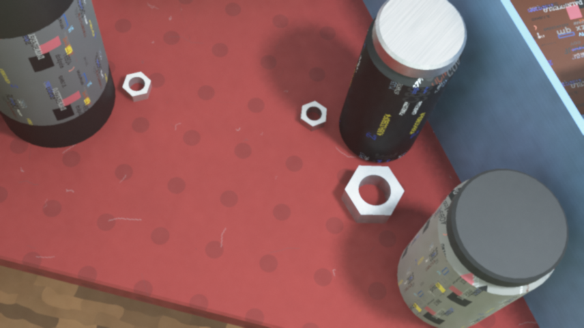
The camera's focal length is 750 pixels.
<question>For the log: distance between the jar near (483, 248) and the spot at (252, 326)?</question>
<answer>Straight line: 7.8 inches.</answer>
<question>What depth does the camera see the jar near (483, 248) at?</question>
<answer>That's 16.7 inches.</answer>
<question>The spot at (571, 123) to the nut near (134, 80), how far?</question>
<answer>I'd say 13.0 inches.</answer>
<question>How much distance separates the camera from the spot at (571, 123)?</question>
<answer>It's about 16.8 inches away.</answer>
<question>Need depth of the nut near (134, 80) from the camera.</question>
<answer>23.4 inches or so.</answer>
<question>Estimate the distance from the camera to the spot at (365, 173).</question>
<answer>The depth is 22.2 inches.</answer>
